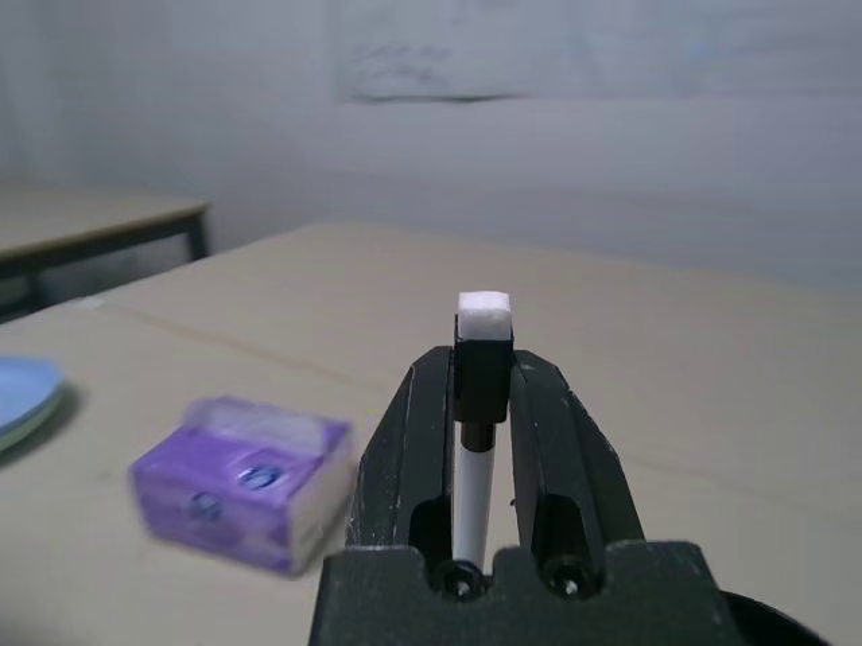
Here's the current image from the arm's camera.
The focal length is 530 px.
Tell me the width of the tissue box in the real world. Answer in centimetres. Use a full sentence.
The breadth of the tissue box is about 9.8 cm.
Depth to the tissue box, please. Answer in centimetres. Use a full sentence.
The distance between the camera and the tissue box comes out to 33.2 cm.
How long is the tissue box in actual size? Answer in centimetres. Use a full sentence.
Measured along its longest side, the tissue box is about 13.8 cm.
